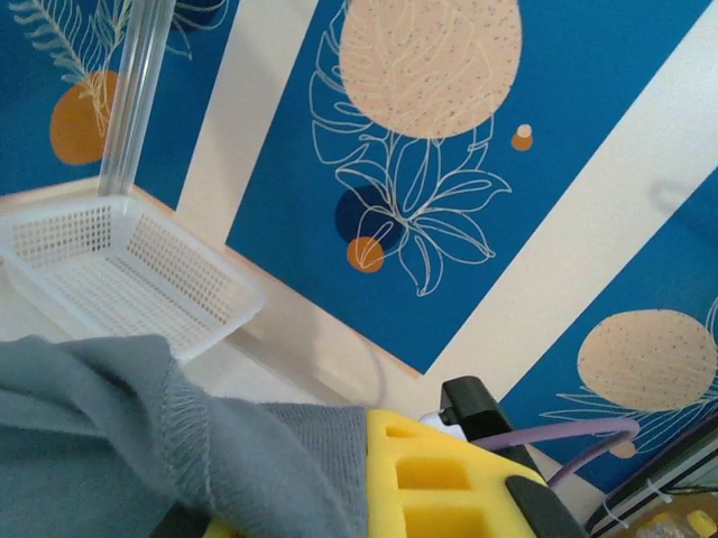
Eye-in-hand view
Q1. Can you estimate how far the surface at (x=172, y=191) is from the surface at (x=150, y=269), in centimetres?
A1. Around 15.2 cm, point to point.

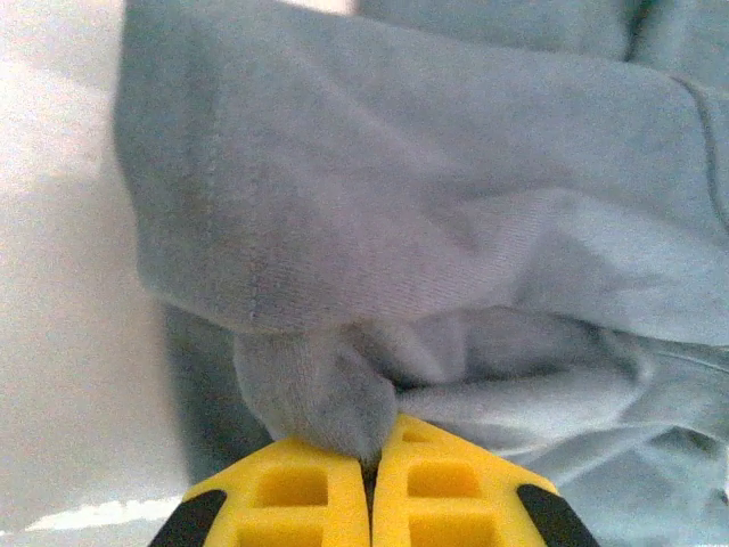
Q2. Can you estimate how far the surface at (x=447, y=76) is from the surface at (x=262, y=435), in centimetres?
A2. Around 9.6 cm, point to point.

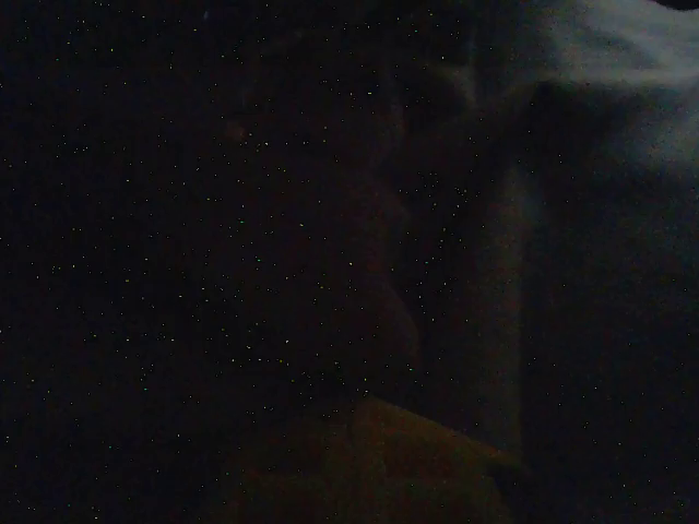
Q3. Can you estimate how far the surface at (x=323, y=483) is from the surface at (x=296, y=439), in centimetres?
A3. Around 1.3 cm, point to point.

